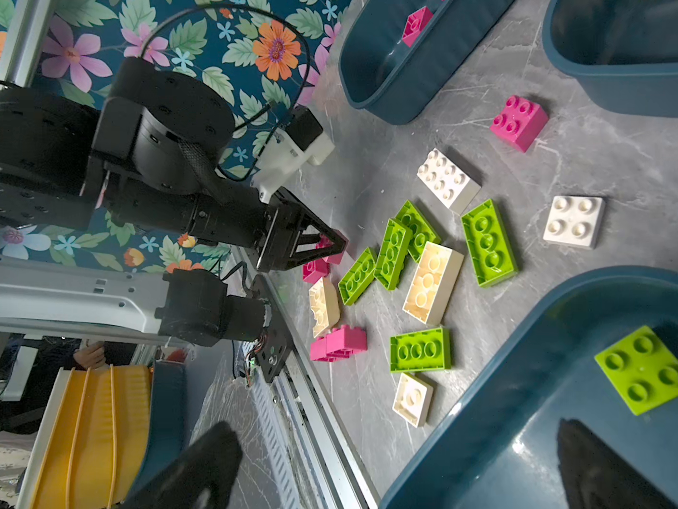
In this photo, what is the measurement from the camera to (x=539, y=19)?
0.27 metres

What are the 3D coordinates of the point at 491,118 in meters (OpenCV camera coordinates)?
(0.146, -0.121, 0.287)

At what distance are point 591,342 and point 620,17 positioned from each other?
8.67 inches

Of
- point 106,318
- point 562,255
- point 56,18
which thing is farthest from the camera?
point 56,18

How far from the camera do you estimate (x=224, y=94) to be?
27.74 inches

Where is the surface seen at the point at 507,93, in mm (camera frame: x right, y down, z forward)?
(158, -141, 278)

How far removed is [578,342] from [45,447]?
82.9 centimetres

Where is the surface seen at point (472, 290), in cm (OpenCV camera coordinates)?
(11.5, 2.8, 26.0)

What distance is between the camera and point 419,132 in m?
0.37

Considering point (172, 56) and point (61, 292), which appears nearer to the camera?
point (61, 292)

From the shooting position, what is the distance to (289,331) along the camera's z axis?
0.50 meters

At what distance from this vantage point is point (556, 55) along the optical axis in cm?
17.7

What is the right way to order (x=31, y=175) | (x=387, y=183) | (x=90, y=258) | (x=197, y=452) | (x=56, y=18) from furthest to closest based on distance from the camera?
(x=90, y=258) > (x=56, y=18) > (x=387, y=183) > (x=31, y=175) > (x=197, y=452)

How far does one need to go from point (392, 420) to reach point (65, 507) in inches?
25.78

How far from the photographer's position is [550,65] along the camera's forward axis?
248mm

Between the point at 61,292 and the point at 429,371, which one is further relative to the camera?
the point at 61,292

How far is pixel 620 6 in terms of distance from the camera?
0.661 feet

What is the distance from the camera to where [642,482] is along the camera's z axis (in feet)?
0.20

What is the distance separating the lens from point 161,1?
0.61m

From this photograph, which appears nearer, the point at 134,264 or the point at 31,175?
the point at 31,175

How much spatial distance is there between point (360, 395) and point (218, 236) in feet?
0.67

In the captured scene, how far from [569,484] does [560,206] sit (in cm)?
18.4

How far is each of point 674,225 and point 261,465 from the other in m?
0.51
